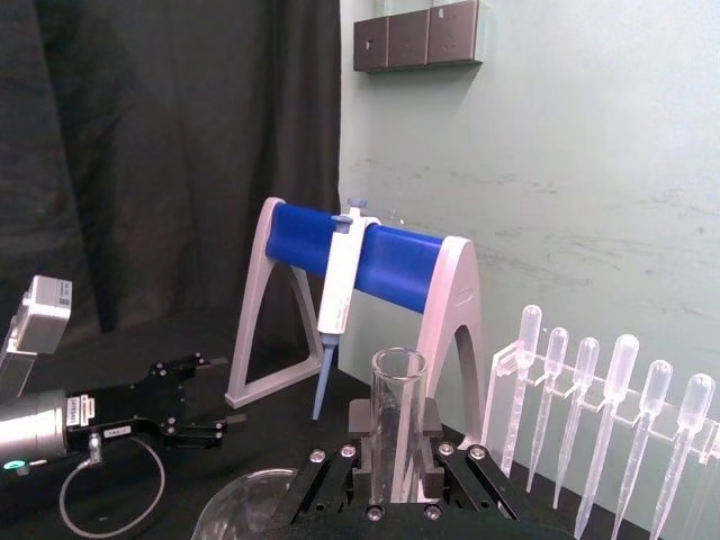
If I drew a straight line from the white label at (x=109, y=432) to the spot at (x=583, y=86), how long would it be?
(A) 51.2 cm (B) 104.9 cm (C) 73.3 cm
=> (C) 73.3 cm
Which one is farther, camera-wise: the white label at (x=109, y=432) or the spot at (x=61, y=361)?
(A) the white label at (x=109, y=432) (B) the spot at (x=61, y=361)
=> (B) the spot at (x=61, y=361)
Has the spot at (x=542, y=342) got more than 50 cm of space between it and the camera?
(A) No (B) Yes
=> (B) Yes
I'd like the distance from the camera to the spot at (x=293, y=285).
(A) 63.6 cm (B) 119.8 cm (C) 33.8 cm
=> (A) 63.6 cm
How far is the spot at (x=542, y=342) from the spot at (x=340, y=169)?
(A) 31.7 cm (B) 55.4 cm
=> (B) 55.4 cm
